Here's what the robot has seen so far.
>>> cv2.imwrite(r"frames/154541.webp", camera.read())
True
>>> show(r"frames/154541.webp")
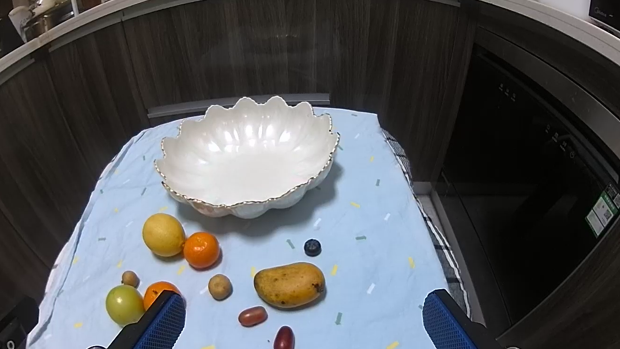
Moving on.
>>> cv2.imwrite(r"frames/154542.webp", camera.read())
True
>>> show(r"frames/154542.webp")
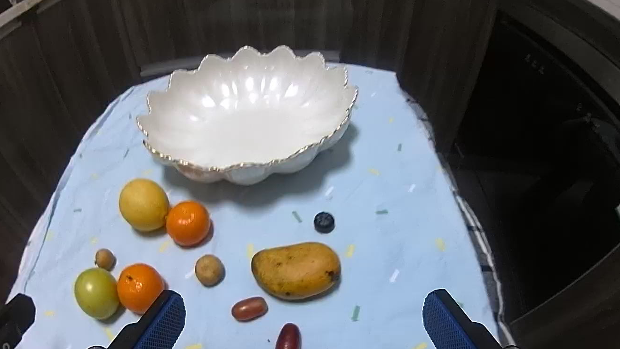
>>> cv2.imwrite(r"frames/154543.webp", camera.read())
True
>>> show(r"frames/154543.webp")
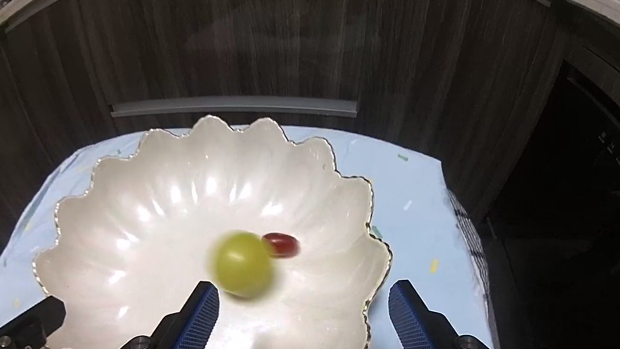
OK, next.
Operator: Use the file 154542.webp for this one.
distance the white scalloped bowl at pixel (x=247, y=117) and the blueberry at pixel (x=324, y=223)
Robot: 0.217 meters
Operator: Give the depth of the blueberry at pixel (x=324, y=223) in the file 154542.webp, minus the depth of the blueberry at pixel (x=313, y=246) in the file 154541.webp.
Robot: -0.067 meters
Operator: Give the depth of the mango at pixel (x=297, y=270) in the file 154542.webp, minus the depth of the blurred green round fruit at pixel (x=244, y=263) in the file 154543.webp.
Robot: 0.032 meters
